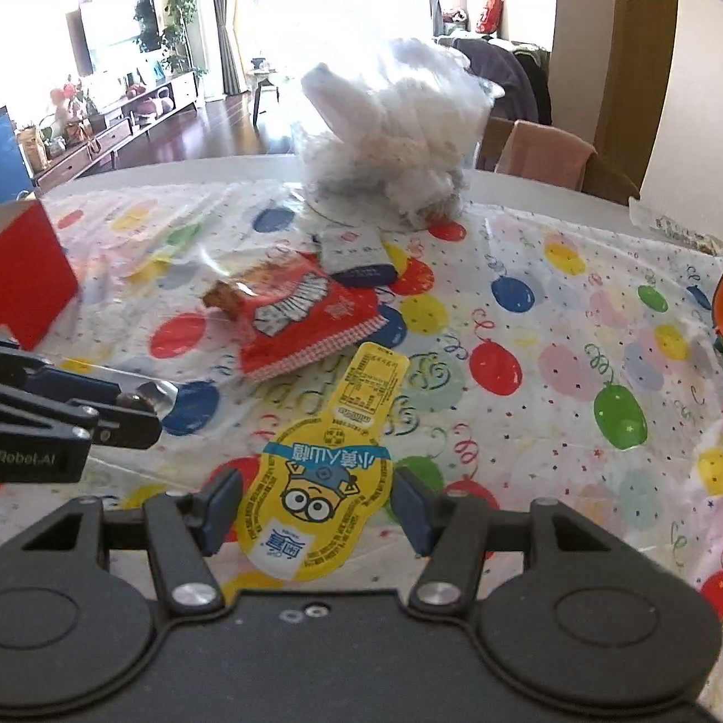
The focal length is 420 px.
In standard image coordinates, is the x value of the balloon-print cloth at (577, 311) greater than half the image width?
yes
Suppose a depth sensor read the yellow cartoon-print snack pack as exactly as far away as the grey-and-navy packet at (355, 256), and the reading for the grey-and-navy packet at (355, 256) was accurate. Was the reading for the yellow cartoon-print snack pack too high or too low?
too high
